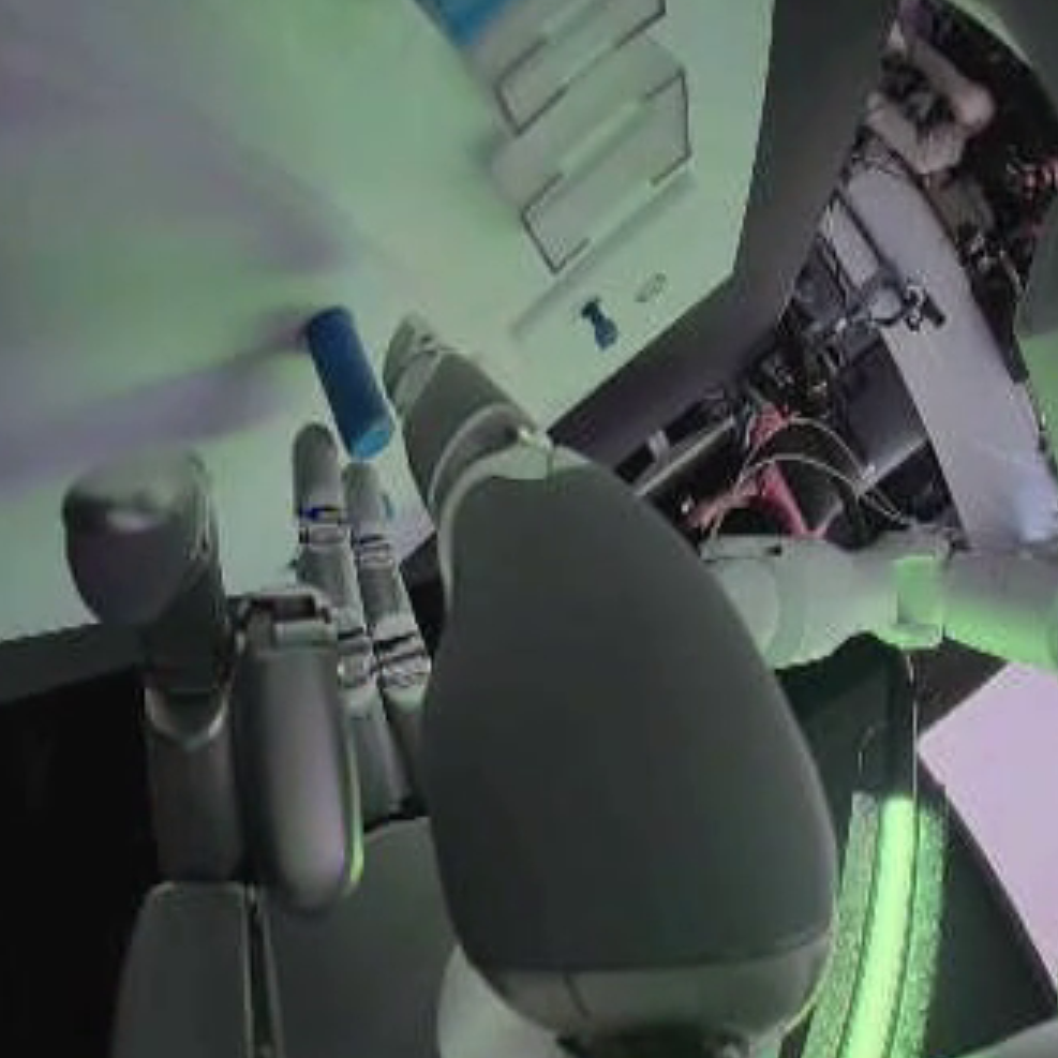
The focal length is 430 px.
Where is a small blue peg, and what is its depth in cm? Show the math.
Position in the image: (339, 377)
Endpoints: (323, 310), (376, 455)
Apparent size = √((376 - 323)² + (455 - 310)²) = 154 px
Physical size ≈ 4.5 cm
Distance = focal length · physical size / apparent size = 430 · 4.5 / 154 = 12.6 cm
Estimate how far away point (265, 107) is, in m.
0.07
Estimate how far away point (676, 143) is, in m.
0.12
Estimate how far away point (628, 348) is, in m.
0.30
